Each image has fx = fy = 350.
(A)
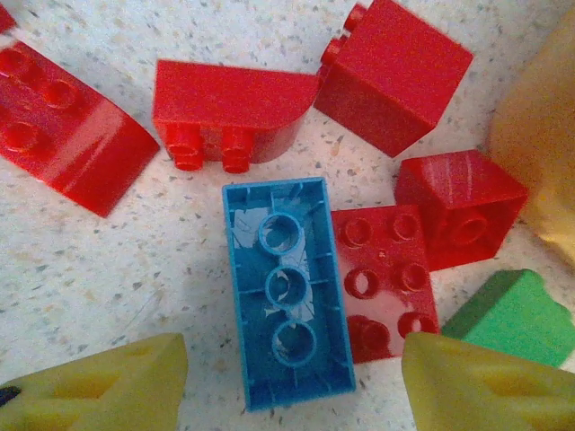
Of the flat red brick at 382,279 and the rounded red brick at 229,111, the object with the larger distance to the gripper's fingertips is the rounded red brick.
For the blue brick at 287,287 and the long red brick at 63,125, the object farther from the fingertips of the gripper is the long red brick.
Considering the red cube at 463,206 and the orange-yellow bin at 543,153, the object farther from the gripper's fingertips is the orange-yellow bin.
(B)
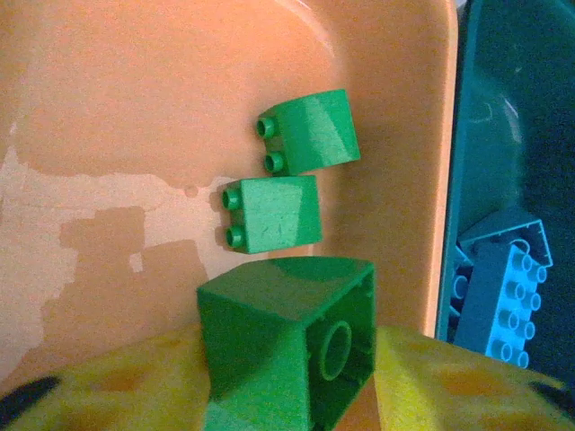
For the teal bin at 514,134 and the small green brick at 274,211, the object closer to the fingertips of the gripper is the small green brick.
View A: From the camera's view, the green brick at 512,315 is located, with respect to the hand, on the right.
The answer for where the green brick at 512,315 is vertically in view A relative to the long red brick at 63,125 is down.
